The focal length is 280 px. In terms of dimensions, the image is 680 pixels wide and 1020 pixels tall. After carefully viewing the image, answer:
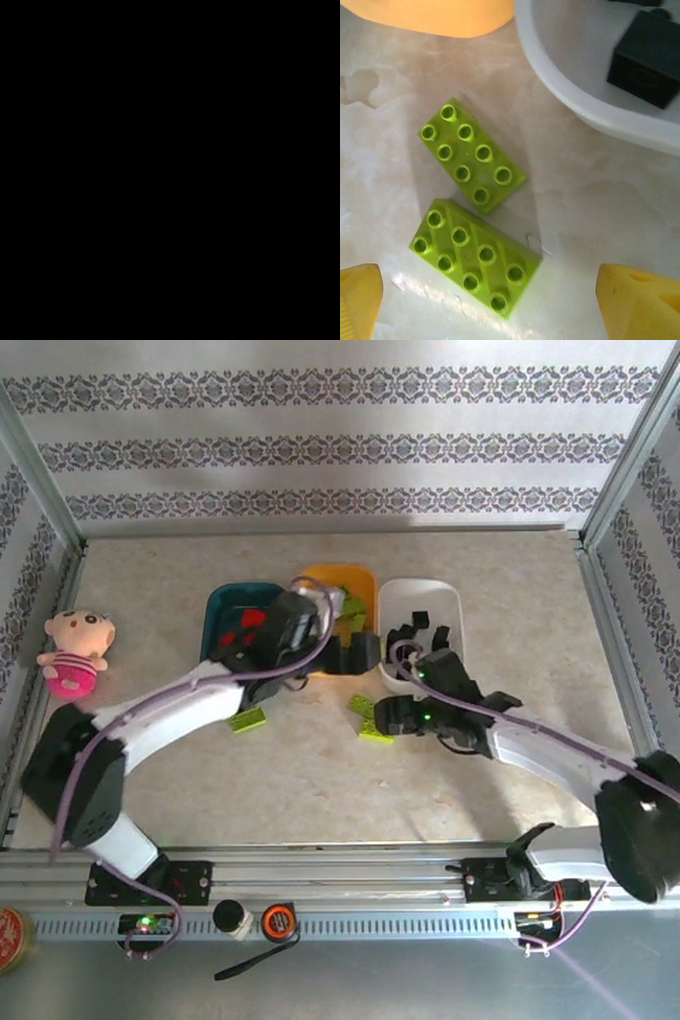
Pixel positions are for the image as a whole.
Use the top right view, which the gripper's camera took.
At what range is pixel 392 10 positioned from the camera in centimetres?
14.3

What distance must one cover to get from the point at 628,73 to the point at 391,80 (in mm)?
144

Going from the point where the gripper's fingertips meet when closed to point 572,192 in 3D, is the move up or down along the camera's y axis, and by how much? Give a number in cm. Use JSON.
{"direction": "up", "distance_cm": 2.5}

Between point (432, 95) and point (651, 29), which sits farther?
point (432, 95)

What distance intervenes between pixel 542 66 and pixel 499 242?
8.3 centimetres

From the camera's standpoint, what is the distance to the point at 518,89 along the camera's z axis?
160 mm

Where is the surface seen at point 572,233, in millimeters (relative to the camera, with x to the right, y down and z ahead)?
(32, 33, 146)

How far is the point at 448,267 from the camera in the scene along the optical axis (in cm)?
13.7

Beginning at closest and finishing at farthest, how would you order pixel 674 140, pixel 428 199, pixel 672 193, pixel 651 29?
1. pixel 674 140
2. pixel 651 29
3. pixel 672 193
4. pixel 428 199

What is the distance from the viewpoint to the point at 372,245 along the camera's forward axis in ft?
0.566

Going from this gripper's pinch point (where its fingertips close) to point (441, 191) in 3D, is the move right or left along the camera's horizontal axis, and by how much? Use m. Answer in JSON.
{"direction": "left", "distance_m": 0.034}

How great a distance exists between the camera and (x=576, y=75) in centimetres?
14.9

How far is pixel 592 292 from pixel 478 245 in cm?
6.1

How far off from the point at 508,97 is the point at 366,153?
0.336 ft

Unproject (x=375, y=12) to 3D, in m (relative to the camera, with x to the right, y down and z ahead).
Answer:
(-0.078, -0.091, 0.154)

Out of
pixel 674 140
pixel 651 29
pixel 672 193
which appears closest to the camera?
pixel 674 140

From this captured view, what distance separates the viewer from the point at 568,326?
0.464 ft

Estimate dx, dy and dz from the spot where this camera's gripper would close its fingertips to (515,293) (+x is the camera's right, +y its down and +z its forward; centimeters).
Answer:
(0.9, 2.2, 3.7)

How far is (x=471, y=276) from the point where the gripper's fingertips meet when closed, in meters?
0.043

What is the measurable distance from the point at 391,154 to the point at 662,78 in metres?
0.152

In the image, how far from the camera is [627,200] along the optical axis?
14.1 centimetres

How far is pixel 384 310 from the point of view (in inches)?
6.54

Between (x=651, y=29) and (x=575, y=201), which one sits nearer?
(x=651, y=29)

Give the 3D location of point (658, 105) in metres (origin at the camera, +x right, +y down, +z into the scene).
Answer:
(0.070, -0.031, 0.137)

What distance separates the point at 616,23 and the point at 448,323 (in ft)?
0.614

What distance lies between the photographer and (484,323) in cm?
15.1
